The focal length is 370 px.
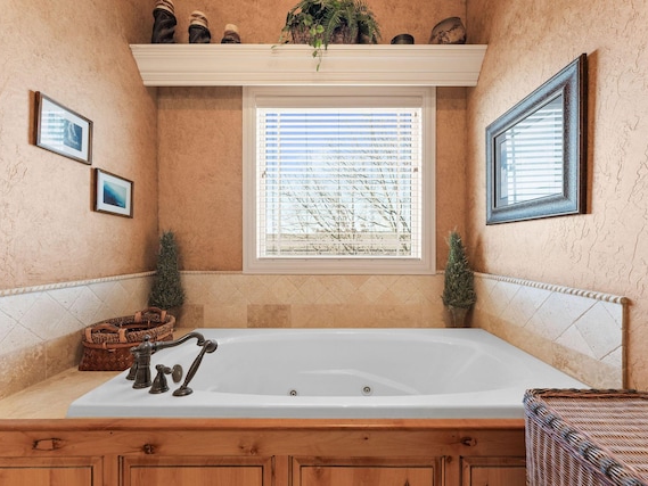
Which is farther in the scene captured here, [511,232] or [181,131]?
[181,131]

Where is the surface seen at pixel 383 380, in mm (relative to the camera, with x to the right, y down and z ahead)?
(324, 751, 2018)

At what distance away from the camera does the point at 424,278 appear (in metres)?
2.40

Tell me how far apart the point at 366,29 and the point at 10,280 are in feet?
7.10

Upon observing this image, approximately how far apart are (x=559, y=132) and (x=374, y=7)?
1614 mm

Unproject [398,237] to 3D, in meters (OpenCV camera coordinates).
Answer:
(0.49, -0.04, 2.45)

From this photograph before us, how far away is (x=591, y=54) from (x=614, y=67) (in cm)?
14

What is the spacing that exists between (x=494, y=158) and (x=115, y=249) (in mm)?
2103

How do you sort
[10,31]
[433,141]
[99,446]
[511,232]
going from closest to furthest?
[99,446]
[10,31]
[511,232]
[433,141]

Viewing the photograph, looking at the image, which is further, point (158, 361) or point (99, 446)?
point (158, 361)

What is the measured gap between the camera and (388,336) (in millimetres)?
2074

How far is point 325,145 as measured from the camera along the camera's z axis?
2454 mm

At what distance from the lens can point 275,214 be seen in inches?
97.4

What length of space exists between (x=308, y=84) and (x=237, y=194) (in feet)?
2.70

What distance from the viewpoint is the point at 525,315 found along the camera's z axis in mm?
1686

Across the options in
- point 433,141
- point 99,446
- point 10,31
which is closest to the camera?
point 99,446

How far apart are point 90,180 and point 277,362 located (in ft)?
4.32

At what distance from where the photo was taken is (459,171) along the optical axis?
2.43 metres

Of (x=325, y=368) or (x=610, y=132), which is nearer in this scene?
(x=610, y=132)

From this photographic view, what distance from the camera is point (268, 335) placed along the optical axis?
6.88 feet

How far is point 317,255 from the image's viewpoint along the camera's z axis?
247 centimetres

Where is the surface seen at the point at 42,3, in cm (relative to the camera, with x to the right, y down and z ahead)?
(-112, -96, 151)

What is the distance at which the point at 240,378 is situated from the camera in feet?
6.36
